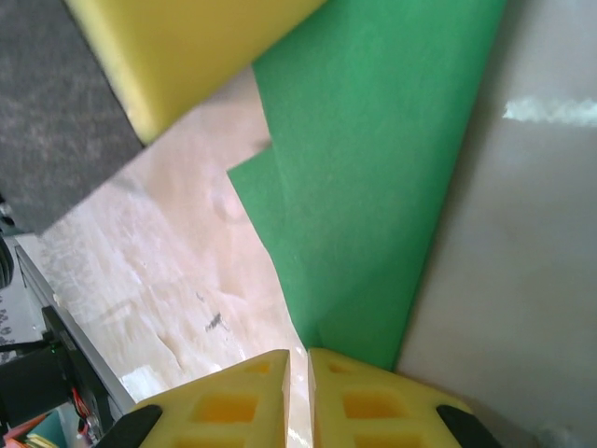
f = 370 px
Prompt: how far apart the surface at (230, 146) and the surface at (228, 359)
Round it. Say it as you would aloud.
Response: eight centimetres

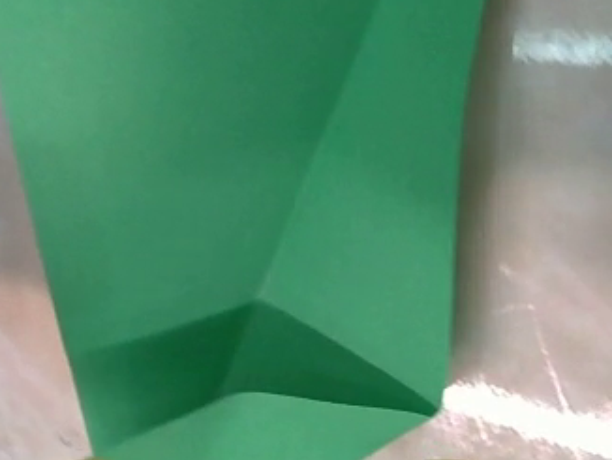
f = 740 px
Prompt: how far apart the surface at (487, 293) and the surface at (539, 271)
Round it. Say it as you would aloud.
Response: one centimetre

